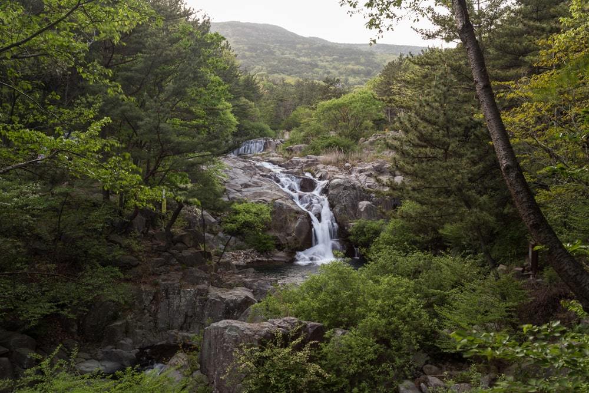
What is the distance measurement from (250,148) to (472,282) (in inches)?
1203

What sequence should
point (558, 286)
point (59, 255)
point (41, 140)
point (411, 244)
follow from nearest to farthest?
1. point (41, 140)
2. point (558, 286)
3. point (59, 255)
4. point (411, 244)

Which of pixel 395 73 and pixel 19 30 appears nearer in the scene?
pixel 19 30

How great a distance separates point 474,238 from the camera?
1046 centimetres

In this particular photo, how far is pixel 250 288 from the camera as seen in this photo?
12445mm

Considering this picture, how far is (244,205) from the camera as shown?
54.7ft

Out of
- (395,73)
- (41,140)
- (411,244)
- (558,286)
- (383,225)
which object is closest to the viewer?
(41,140)

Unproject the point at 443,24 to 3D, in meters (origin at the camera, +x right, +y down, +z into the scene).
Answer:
(5.63, -6.51, 13.08)

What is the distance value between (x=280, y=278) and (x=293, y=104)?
123 ft

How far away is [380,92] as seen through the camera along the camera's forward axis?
120 ft

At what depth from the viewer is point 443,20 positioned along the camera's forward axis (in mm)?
13117

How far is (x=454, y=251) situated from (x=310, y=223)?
1006 centimetres

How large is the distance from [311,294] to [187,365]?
2802 millimetres

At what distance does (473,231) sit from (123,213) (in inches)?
446

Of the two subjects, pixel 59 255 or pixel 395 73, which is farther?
pixel 395 73

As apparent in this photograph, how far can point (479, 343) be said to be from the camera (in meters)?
1.81

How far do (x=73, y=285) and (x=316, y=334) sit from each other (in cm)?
661

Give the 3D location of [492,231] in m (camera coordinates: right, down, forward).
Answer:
(5.97, 1.06, 10.41)

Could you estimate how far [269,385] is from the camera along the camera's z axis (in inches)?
205

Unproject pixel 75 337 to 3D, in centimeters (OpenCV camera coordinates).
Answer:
(-582, 373, 916)

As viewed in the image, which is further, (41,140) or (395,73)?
(395,73)

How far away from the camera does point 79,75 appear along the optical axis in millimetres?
11766

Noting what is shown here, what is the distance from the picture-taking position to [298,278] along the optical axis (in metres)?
14.9
